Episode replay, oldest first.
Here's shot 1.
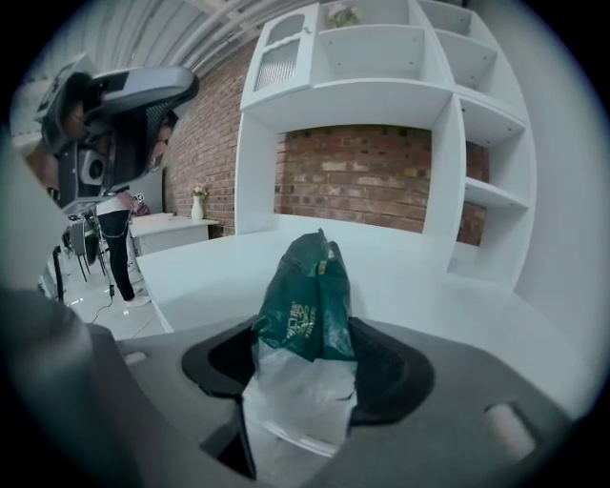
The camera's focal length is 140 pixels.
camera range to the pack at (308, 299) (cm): 9
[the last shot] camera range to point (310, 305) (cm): 9
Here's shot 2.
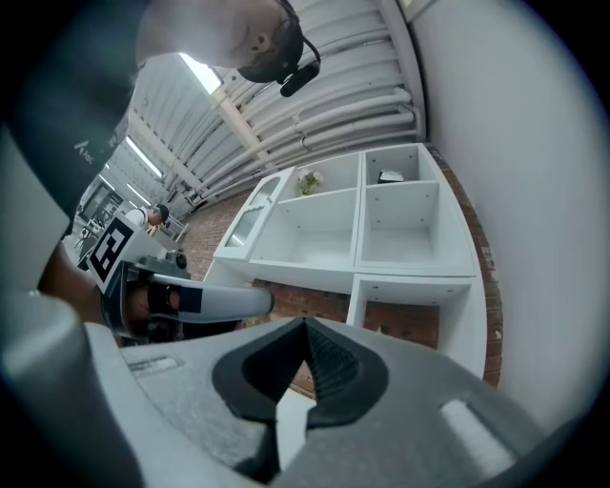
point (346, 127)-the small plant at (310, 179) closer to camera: small plant at (310, 179)
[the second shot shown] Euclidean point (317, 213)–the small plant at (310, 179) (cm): 25
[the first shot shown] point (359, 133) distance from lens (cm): 56
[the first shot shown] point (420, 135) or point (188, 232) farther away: point (188, 232)
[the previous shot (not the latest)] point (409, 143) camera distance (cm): 48
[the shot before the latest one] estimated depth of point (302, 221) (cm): 71
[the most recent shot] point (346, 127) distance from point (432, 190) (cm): 109
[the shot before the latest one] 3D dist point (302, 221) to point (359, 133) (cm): 52
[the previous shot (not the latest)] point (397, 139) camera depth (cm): 50
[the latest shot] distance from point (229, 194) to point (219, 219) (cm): 74
